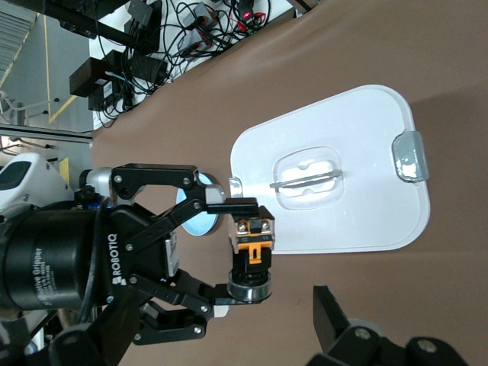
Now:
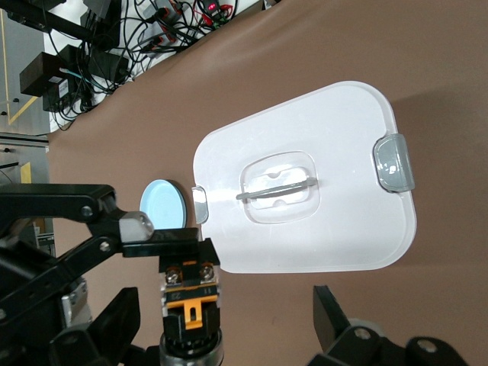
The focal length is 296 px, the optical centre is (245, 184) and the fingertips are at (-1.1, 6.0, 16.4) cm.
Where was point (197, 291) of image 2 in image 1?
[259, 237]
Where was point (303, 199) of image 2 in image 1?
[328, 188]
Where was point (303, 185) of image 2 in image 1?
[329, 176]
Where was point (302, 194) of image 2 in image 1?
[328, 184]
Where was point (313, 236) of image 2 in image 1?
[336, 221]
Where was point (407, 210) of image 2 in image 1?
[422, 198]
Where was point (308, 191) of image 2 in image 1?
[333, 181]
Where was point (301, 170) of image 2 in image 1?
[328, 163]
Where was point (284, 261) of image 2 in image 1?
[310, 243]
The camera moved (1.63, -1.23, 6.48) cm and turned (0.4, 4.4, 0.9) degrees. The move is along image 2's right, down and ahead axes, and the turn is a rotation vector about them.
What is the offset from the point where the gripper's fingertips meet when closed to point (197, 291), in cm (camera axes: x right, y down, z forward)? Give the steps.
In image 1: (259, 237)
Lens distortion: small
Without the rotation = (259, 237) rotated by (-0.4, -4.4, -0.9) degrees = (237, 239)
Shift in y = 239 - 291 = -52 px
Pixels from centre = 239 - 184 = 55 px
Depth = (focal length · move down - pixels from centre · move ahead) / shift = (296 · (-1.23) - 55 · 6.48) / (-52) = (-364.08 - 356.4) / (-52) = -720.48 / (-52) = 13.9 cm
Right of the camera = (x - centre x) · depth / focal length = (197 - 245) · 13.9 / 296 = -2.3 cm
Down from the camera = (y - centre y) · depth / focal length = (291 - 184) · 13.9 / 296 = 5.0 cm
From the fingertips = (right, down, depth) - fingertips = (-2.3, 5.0, 13.9) - (-1.1, 6.0, 16.4) = (-1.2, -1.0, -2.5) cm
If I closed now, would that point be between the fingertips? maybe
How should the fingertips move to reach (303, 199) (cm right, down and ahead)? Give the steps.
In image 1: (328, 188)
Lens distortion: small
Without the rotation = (328, 188) rotated by (-0.4, -4.4, -0.9) degrees = (304, 189)
Shift in y = 189 - 199 = -10 px
Pixels from centre = 189 - 184 = 5 px
Depth = (focal length · move down - pixels from centre · move ahead) / shift = (296 · (-1.23) - 5 · 6.48) / (-10) = (-364.08 - 32.4) / (-10) = -396.48 / (-10) = 39.6 cm
Right of the camera = (x - centre x) · depth / focal length = (303 - 245) · 39.6 / 296 = 7.8 cm
Down from the camera = (y - centre y) · depth / focal length = (199 - 184) · 39.6 / 296 = 2.0 cm
From the fingertips = (right, down, depth) - fingertips = (7.8, 2.0, 39.6) - (-1.1, 6.0, 16.4) = (8.9, -4.0, 23.2) cm
If I closed now, would that point be between the fingertips? no
